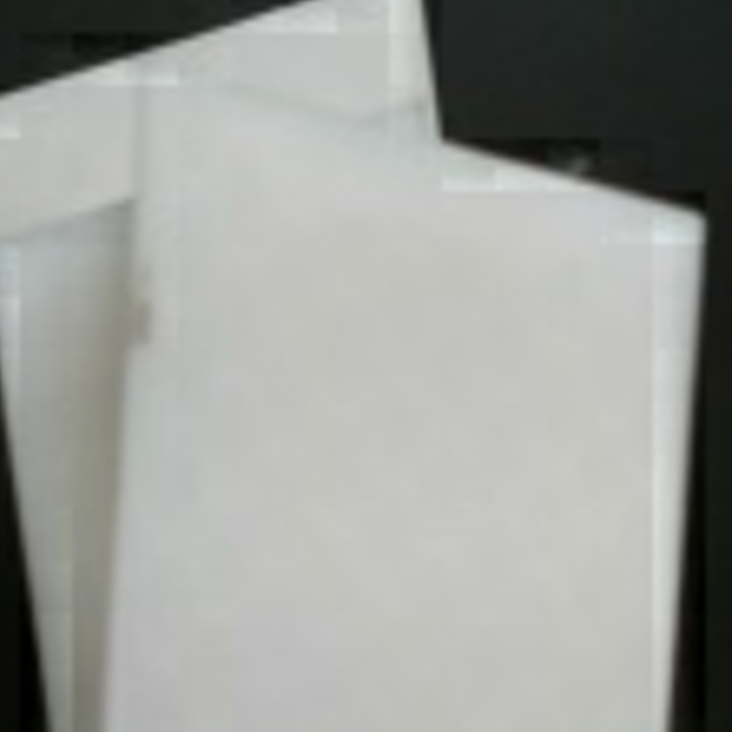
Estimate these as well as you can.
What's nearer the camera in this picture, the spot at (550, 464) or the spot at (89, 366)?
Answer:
Pretty sure it's the spot at (550, 464).
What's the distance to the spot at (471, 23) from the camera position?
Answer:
Roughly 0.273 m.
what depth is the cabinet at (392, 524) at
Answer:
Estimated at 0.105 m.
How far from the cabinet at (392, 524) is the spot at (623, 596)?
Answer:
Roughly 0.025 m.
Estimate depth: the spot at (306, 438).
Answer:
Looks like 0.103 m.
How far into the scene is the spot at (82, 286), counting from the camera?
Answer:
0.128 m.
